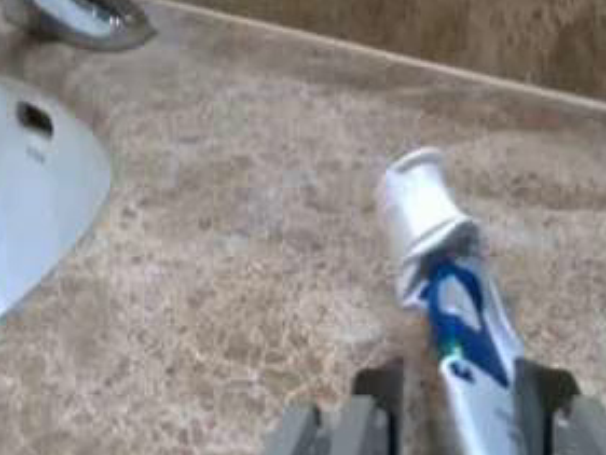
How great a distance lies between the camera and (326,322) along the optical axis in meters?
0.268

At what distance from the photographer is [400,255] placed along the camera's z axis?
9.41 inches

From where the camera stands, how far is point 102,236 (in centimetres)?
33.5

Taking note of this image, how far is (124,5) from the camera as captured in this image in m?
0.517

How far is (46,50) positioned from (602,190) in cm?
40.3

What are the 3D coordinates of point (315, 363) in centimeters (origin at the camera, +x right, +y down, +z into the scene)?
(0.6, 3.6, 25.2)

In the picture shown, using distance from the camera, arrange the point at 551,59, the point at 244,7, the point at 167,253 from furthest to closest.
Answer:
1. the point at 244,7
2. the point at 551,59
3. the point at 167,253

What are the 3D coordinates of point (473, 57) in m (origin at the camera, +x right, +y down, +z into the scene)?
(0.102, -0.076, 0.408)

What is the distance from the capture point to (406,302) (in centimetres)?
23.9

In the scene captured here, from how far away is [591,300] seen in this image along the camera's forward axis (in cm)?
25.4

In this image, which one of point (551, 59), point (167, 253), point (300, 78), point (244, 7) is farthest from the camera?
point (244, 7)

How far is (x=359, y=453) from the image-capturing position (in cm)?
14.5

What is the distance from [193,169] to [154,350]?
117 millimetres

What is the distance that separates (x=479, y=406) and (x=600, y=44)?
221 mm

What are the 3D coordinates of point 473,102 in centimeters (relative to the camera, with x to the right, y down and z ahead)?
(9.7, -5.3, 38.7)

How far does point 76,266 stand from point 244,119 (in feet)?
0.408

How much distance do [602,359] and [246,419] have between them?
0.122 meters

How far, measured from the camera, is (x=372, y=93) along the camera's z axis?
0.411 metres

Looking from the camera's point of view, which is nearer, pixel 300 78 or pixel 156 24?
pixel 300 78

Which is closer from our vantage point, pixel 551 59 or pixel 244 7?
pixel 551 59

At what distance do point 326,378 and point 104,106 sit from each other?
0.840 ft

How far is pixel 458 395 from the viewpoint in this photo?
0.661 ft
